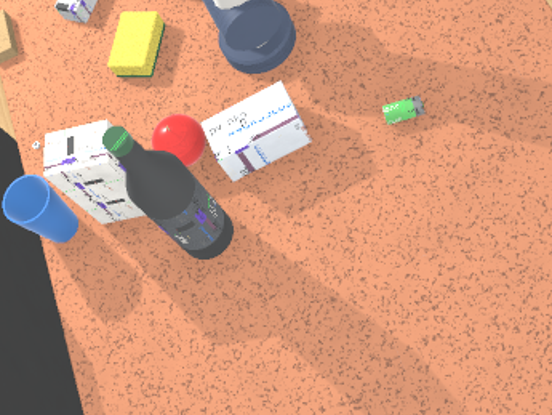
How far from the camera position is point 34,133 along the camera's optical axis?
143.0 centimetres

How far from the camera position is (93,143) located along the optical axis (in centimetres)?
117.9

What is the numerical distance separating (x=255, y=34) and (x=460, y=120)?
0.970 ft

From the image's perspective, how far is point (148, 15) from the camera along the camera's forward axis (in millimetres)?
1407

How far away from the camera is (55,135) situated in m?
1.20

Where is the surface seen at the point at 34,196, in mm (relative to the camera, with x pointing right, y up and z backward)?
(-341, 16, -1310)

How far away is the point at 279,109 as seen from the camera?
1.24 metres

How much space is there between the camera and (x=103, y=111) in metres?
1.41

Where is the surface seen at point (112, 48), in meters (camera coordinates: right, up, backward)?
(-0.245, 0.238, -1.402)

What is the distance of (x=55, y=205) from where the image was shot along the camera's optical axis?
1.26m

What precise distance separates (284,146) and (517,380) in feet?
1.38

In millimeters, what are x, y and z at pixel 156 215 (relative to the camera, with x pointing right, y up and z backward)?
(-144, -10, -1123)

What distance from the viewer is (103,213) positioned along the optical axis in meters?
1.30

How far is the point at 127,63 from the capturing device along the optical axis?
1.38 meters
